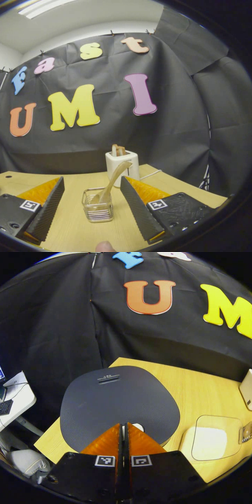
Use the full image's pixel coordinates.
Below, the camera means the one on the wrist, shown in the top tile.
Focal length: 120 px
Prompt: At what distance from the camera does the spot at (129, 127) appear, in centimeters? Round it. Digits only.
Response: 72

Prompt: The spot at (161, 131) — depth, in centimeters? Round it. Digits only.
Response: 75

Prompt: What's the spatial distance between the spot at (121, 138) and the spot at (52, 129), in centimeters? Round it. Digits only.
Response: 48

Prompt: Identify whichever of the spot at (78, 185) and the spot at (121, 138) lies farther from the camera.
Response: spot at (121, 138)

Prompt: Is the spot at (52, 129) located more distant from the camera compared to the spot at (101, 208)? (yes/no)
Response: yes

